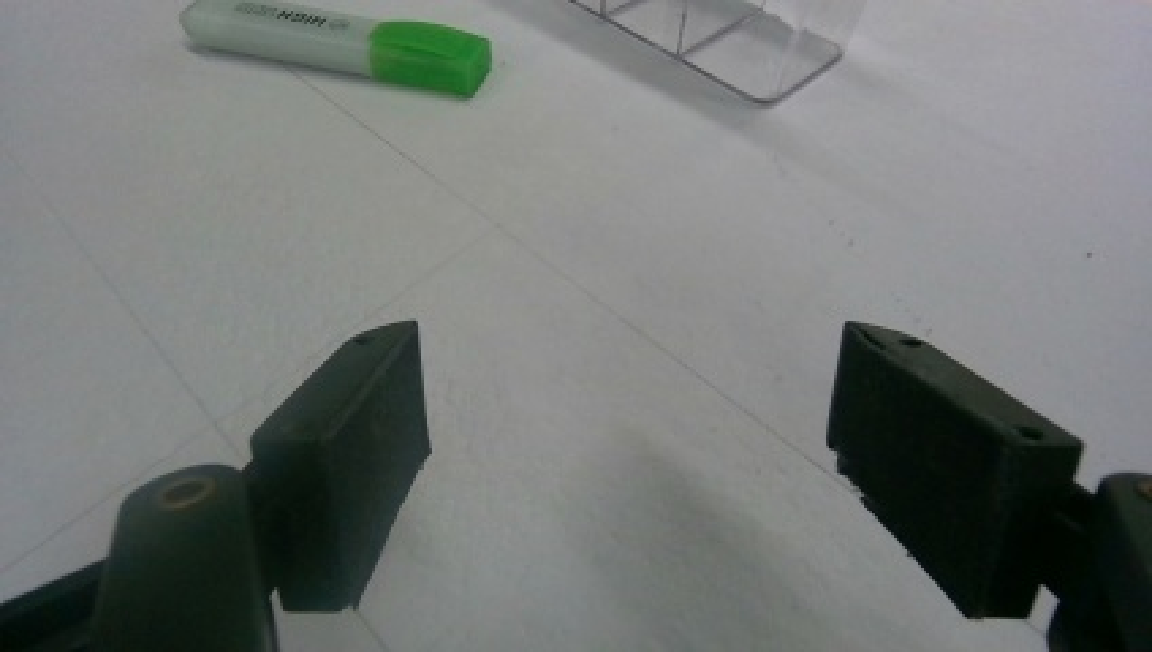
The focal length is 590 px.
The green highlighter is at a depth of 8.3 inches.
